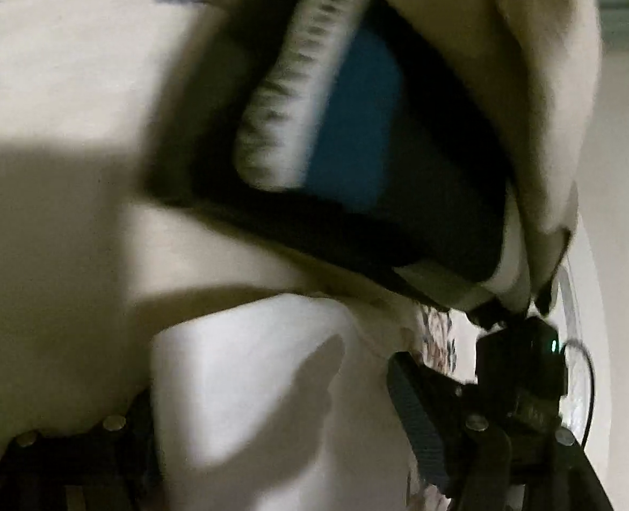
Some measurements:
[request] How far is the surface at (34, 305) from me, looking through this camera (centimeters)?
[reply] Looks like 7.1 cm.
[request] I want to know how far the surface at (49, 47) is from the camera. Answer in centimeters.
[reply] It's about 8.1 cm away.
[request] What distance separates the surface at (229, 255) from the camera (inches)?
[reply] 5.7 in.
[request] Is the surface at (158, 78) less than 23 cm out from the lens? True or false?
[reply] True
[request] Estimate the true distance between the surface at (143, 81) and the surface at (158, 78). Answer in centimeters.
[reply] Looks like 1.0 cm.
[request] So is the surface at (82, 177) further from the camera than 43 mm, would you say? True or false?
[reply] True
